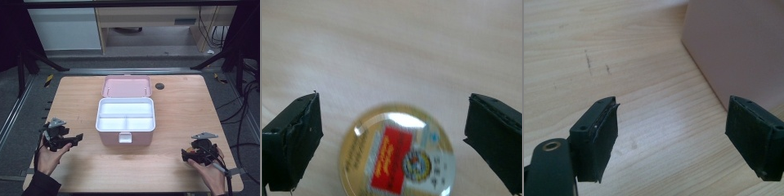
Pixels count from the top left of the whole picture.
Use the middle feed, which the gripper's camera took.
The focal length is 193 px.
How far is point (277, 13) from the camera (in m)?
0.167
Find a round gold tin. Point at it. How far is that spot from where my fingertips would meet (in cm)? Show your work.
Where the fingertips would meet: at (391, 105), depth ≈ 11.2 cm
Round gold tin: at (397, 156), depth ≈ 10.9 cm
Ahead = object depth - fingertip depth = 10.9 - 11.2 = -0.3 cm
Right of the fingertips ≈ 0.3 cm
Down from the fingertips ≈ 2.8 cm
Total distance = sqrt(ahead^2 + right^2 + down^2) = sqrt((-0.3)^2 + 0.3^2 + 2.8^2) = 2.8 cm
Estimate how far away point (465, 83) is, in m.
0.159
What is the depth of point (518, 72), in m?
0.167
